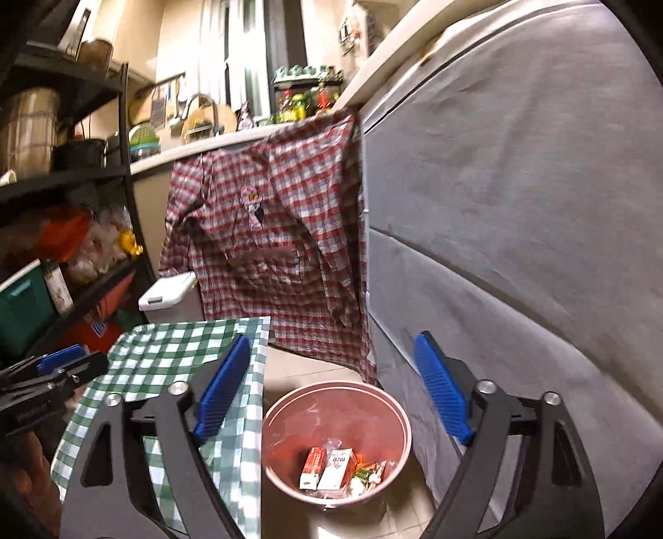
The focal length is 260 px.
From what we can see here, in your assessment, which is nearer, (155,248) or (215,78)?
(155,248)

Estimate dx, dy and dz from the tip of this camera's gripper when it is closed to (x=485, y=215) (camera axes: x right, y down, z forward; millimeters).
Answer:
(120, -80, 41)

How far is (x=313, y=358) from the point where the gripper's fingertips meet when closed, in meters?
0.838

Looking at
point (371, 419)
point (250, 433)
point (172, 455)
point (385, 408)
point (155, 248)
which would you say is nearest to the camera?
point (172, 455)

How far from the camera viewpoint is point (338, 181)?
1.772ft

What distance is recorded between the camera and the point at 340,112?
0.510 meters

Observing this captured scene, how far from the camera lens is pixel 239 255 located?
0.860m

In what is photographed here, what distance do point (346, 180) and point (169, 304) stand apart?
2.201ft

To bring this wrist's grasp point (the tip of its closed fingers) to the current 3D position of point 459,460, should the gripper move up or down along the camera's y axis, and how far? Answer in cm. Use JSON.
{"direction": "down", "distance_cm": 18.8}

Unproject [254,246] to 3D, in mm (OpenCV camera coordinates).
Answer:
(-260, -87, 831)

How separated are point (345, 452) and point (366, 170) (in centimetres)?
59.6

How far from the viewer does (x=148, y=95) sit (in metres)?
1.008

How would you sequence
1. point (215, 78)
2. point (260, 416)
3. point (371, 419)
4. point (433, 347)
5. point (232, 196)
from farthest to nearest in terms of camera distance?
point (215, 78), point (232, 196), point (371, 419), point (260, 416), point (433, 347)

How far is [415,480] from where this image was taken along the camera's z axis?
0.427 metres

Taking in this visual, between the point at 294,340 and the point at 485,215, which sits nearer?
the point at 485,215

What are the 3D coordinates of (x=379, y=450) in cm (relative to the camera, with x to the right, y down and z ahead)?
(10.2, 37.7, 43.4)

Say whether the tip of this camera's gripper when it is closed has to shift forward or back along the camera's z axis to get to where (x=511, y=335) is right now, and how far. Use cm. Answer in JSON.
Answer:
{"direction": "forward", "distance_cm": 2.3}

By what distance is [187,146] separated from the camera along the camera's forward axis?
75.4 cm

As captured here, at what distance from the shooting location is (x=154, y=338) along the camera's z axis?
55.5 centimetres

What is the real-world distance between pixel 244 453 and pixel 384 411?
258 mm

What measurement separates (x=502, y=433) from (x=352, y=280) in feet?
1.927

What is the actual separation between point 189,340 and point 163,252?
49.1 cm

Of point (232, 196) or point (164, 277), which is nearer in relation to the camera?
point (232, 196)

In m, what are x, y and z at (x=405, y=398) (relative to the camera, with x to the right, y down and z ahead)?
(0.131, 0.223, 0.398)

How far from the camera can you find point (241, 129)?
1.196 m

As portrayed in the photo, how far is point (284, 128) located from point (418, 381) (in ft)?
2.171

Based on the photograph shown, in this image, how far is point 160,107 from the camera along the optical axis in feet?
3.504
